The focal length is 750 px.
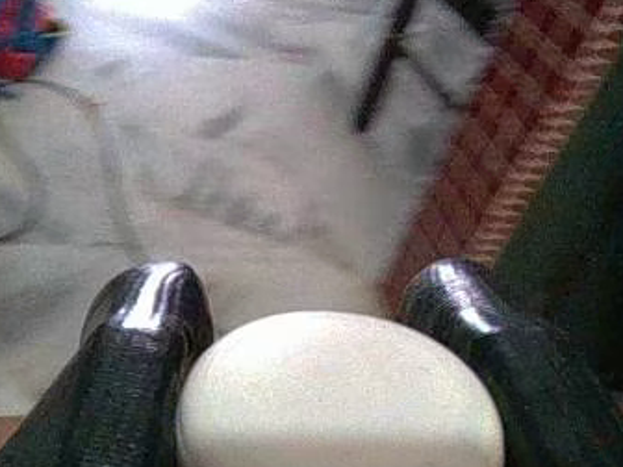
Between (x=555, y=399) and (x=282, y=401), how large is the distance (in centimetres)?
2.4

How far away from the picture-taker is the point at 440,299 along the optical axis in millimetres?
86

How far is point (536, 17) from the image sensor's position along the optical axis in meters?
0.834

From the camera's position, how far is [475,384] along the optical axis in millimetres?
71

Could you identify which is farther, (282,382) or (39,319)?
(39,319)

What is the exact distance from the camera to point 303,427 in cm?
6.5

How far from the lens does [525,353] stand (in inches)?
2.88

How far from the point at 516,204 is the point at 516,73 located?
0.148m

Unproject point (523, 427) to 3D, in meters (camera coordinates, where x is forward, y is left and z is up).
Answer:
(0.066, -0.018, -0.017)

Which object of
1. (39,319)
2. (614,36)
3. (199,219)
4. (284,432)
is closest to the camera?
(284,432)

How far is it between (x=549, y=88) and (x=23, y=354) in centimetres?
68.7

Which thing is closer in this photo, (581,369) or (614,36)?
(581,369)

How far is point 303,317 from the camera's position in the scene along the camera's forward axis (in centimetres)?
7.8

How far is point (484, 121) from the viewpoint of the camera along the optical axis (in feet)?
3.037

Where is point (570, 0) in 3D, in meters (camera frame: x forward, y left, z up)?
(0.785, -0.257, 0.234)

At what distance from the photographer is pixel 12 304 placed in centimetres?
95.6

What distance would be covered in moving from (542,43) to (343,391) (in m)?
0.824

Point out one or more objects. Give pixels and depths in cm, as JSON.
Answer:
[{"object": "white bottle cap", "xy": [340, 447], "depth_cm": 6.3}]
